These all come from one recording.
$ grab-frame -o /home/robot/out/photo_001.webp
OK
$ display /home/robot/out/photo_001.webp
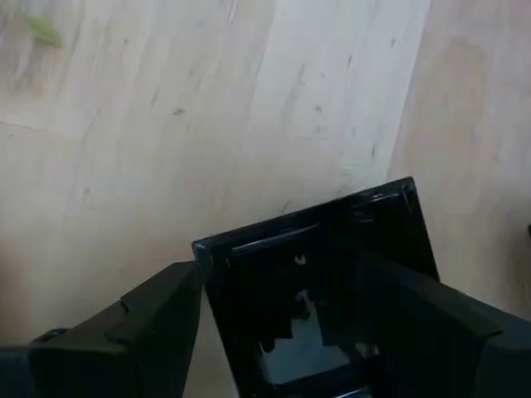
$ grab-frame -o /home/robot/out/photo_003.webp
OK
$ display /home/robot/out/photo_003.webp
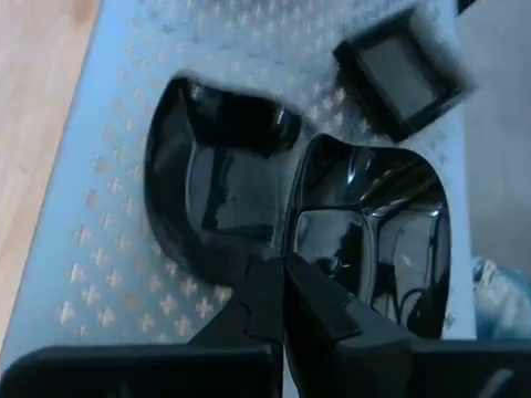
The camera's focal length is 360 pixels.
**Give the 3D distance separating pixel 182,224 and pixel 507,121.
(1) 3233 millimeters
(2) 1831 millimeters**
2

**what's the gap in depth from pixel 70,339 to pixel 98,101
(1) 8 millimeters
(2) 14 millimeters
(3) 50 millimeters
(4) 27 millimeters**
4

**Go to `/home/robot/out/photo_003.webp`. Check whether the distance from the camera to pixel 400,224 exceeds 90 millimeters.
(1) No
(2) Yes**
2

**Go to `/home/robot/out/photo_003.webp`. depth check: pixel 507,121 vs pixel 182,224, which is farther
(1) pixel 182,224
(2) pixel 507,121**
2

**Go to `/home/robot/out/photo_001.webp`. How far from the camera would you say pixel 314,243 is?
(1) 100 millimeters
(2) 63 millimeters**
1

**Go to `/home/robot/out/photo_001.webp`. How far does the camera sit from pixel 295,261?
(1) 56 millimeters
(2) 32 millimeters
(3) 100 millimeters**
3

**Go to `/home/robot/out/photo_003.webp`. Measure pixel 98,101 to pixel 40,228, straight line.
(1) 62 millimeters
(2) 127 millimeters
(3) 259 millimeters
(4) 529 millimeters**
1

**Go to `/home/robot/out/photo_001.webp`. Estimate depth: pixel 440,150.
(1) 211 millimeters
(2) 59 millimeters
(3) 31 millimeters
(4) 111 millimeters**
4

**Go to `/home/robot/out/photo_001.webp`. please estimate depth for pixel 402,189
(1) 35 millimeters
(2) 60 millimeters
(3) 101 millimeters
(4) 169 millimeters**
3

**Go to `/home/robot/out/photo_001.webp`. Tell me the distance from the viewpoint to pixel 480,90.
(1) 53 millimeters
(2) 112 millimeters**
2

